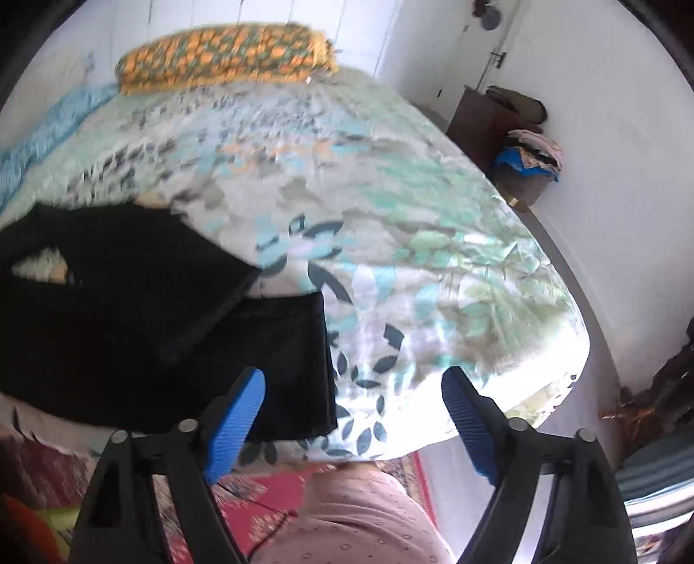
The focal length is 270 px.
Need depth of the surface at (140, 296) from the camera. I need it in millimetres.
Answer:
The surface at (140, 296) sits about 218 millimetres away.
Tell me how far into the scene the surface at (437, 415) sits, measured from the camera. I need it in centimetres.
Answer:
About 23 centimetres.
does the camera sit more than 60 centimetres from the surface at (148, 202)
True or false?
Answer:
false
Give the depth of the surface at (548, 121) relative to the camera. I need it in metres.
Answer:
About 1.19 metres from the camera.
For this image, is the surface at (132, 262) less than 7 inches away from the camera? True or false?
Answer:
false
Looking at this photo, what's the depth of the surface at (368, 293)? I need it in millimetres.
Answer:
Around 284 millimetres.
